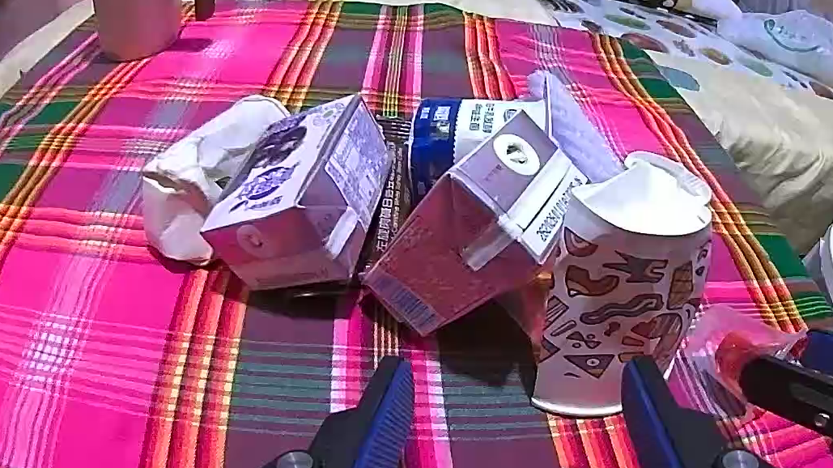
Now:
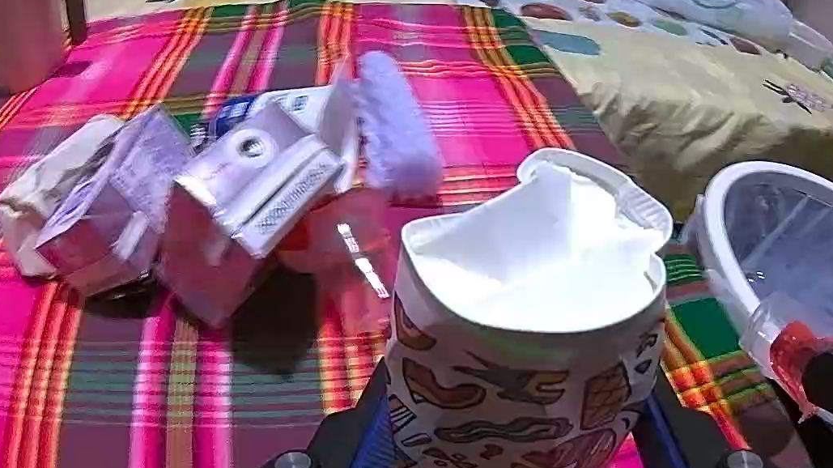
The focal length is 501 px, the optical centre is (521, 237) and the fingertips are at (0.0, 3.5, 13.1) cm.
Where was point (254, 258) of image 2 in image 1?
[537, 265]
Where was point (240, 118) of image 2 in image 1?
[451, 122]
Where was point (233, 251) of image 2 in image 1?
[506, 257]
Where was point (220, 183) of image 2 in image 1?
[497, 186]
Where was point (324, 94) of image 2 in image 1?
[540, 110]
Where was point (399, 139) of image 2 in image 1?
[592, 163]
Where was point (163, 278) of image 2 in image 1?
[370, 280]
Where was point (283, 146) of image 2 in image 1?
[543, 157]
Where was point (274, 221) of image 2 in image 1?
[547, 229]
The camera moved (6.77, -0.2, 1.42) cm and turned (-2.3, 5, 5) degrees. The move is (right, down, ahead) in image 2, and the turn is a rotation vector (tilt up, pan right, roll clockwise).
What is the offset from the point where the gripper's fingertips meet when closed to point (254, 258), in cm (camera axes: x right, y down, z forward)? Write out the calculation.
In image 1: (537, 265)
Lens distortion: too large to triangulate
Depth ≈ 12.6 cm
Right of the camera ≈ -7.5 cm
Down from the camera ≈ 0.6 cm
Offset = (right, down, depth) − fingertips = (-7.5, 0.6, 12.6) − (0.0, 3.5, 13.1) = (-7.5, -2.9, -0.5) cm
Is that point where the fingertips would close? no
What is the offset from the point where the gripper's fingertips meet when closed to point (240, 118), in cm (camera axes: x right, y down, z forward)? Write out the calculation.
In image 1: (451, 122)
Lens distortion: too large to triangulate
Depth ≈ 18.7 cm
Right of the camera ≈ -12.1 cm
Down from the camera ≈ -5.1 cm
Offset = (right, down, depth) − fingertips = (-12.1, -5.1, 18.7) − (0.0, 3.5, 13.1) = (-12.1, -8.6, 5.6) cm
Is that point where the fingertips would close? no
